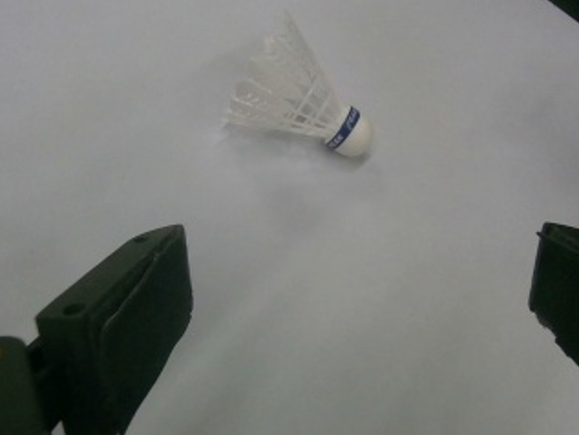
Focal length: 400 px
Find the shuttlecock and give the pixel.
x=300, y=99
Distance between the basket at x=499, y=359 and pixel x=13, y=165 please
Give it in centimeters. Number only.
not in this picture
